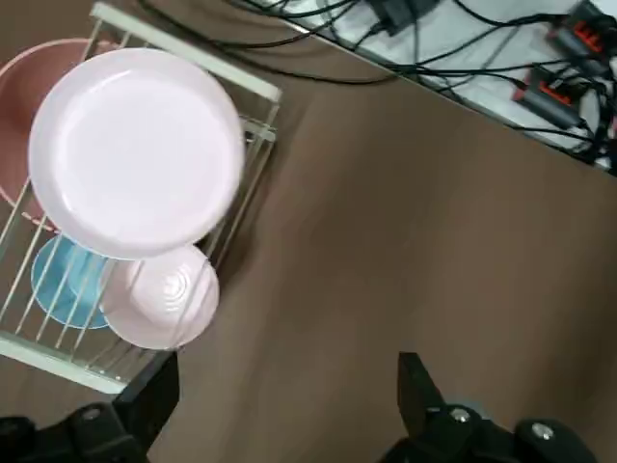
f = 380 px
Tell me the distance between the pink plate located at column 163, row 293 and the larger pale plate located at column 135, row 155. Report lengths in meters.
0.156 m
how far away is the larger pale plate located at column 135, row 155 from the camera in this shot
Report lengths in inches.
13.3 in
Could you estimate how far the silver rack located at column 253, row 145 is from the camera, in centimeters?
51.5 cm
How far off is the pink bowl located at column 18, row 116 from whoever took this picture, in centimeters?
38.9 cm
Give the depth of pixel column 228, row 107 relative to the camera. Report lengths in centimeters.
32.2 cm
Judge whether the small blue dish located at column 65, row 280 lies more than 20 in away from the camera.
no
